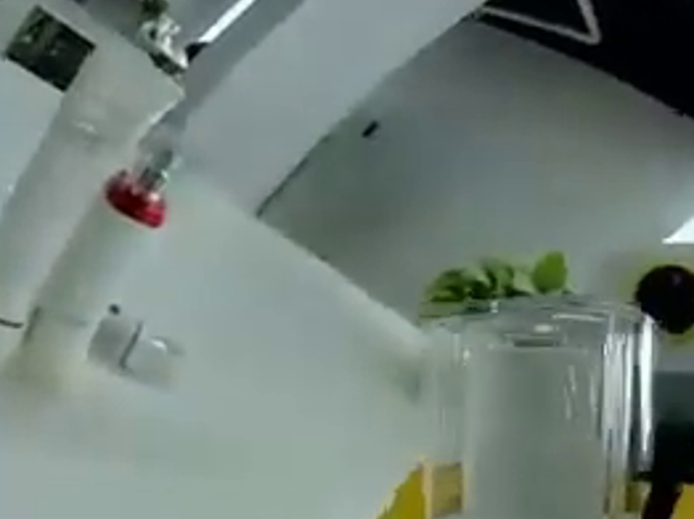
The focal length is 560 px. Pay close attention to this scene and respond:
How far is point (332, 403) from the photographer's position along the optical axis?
64.9cm

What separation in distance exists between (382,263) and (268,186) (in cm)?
76.9

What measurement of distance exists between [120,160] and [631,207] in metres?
2.675

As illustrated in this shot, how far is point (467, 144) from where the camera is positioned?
3.216 metres

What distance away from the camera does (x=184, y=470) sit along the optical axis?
0.351 meters

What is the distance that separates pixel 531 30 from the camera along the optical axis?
3.513 meters

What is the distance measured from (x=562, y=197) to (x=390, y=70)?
1.148m

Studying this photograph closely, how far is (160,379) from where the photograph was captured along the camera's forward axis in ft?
1.402

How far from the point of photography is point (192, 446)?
1.250 feet

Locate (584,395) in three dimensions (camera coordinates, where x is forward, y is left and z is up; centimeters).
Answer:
(6.5, -3.0, -1.7)

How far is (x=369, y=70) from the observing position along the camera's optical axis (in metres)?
2.878

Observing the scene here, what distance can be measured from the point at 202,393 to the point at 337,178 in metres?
3.222

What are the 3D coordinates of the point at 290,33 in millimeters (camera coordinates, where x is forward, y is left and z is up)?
(2589, 348, 1117)

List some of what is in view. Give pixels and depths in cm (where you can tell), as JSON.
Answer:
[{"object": "tall white tube", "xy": [35, 231]}, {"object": "green plant", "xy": [504, 279], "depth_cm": 111.8}, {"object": "clear cap", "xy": [539, 422]}, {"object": "red-collared bottle", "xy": [104, 263], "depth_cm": 30.2}]

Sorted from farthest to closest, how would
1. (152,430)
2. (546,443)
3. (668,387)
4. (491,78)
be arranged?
(491,78) > (152,430) > (668,387) > (546,443)

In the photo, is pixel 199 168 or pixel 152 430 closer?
pixel 152 430

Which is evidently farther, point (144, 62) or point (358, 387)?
point (358, 387)

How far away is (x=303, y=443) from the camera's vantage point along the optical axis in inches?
19.97
